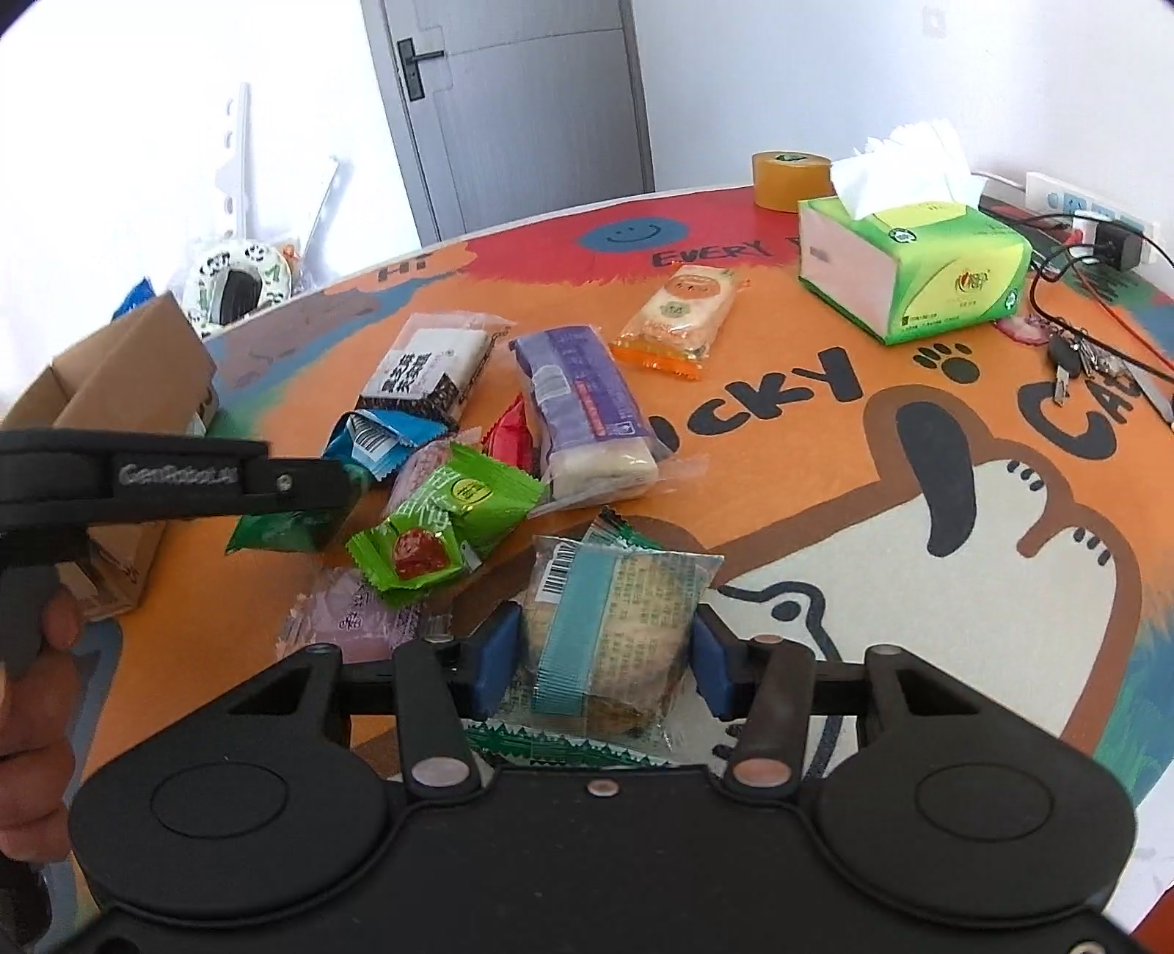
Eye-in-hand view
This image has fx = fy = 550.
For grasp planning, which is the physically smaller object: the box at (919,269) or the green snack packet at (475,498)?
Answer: green snack packet
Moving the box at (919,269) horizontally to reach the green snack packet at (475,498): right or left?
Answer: left
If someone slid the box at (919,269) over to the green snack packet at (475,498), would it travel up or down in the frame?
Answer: down
